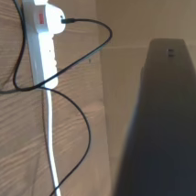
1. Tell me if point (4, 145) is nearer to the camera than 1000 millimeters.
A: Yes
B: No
A
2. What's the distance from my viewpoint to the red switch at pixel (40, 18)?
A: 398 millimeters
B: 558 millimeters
B
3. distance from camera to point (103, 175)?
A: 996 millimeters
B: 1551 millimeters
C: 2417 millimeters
A
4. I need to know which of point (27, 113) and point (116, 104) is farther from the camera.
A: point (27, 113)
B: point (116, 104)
B
